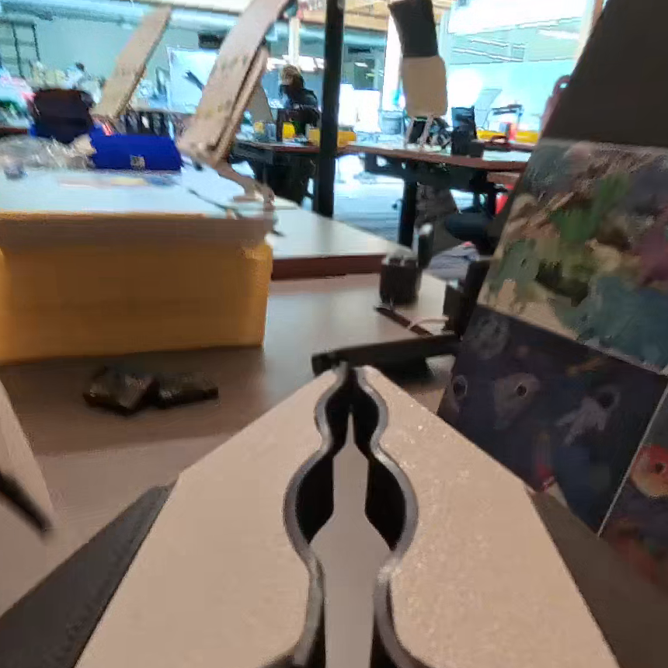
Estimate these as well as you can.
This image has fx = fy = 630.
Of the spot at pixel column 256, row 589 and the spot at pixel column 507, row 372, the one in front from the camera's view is the spot at pixel column 256, row 589.
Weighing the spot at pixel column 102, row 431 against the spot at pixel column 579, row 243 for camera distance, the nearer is the spot at pixel column 579, row 243.
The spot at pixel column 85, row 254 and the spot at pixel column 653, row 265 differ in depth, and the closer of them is the spot at pixel column 653, row 265.
